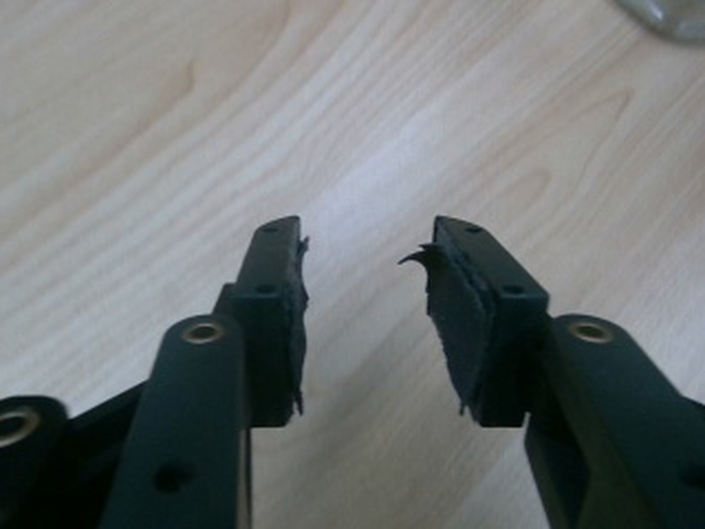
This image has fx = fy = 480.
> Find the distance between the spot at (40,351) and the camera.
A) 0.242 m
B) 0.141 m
B
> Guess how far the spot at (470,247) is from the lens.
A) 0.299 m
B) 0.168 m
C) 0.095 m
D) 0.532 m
C
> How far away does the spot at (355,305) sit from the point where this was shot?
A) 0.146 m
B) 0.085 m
A
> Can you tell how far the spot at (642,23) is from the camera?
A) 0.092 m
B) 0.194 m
B
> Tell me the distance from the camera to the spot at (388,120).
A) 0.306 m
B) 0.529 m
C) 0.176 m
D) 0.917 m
C
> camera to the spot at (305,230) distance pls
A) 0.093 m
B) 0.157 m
B
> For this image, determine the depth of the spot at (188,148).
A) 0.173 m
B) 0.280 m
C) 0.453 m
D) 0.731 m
A
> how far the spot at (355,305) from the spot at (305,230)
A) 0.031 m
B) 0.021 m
A
